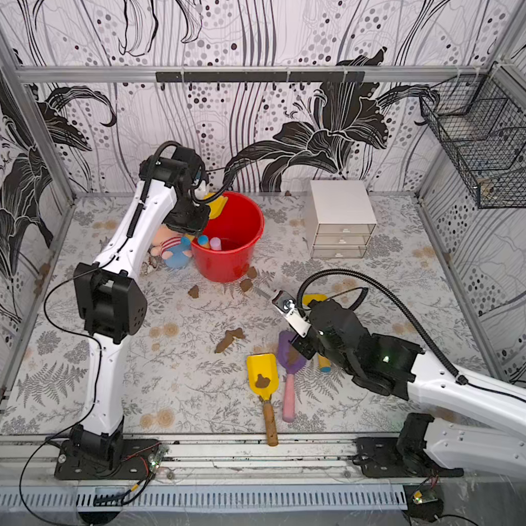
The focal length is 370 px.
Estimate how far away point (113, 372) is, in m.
0.615
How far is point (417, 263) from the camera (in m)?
1.063
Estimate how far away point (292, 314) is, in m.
0.665
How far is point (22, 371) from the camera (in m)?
0.877
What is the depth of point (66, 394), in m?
0.840
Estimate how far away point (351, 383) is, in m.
0.850
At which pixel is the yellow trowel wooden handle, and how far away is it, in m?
(263, 369), 0.863 m
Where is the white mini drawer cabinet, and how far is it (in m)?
(341, 220), 0.972 m
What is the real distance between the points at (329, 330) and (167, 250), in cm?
55.2
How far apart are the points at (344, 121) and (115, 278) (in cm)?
82.5
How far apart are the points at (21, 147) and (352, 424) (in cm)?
105.6
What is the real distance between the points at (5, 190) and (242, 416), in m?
0.779
